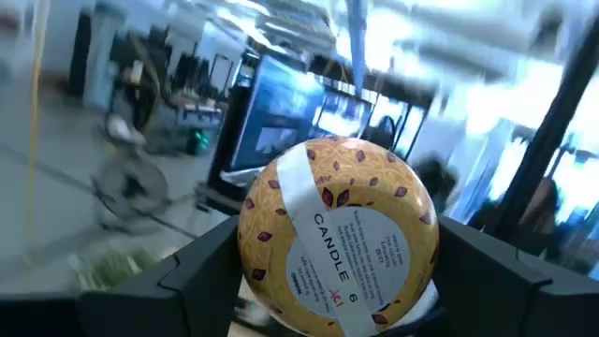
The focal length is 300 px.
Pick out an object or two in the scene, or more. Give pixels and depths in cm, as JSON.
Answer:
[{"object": "round candle tin", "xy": [338, 233], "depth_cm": 8.3}]

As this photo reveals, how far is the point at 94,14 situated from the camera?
143.07 inches

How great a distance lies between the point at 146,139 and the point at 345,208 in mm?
4446

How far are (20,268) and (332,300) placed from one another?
2.544m

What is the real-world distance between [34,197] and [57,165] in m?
0.777

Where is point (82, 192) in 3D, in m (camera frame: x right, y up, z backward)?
(-2.127, -0.207, -2.912)

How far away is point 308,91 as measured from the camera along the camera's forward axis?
130.5 cm

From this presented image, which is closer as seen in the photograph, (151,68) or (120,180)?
(120,180)

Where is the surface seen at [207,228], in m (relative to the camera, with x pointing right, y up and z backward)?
(-0.944, -0.576, -3.016)

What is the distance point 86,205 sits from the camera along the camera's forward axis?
107.22 inches

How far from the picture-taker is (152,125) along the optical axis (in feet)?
13.118

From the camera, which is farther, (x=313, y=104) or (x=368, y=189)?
(x=313, y=104)

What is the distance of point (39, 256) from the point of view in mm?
1989

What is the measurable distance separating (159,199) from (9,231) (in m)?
0.993

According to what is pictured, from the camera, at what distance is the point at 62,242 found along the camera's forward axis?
2.182m

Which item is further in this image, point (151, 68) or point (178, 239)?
point (151, 68)

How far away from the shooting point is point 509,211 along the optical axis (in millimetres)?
605

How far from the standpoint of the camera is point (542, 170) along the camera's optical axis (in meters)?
0.586
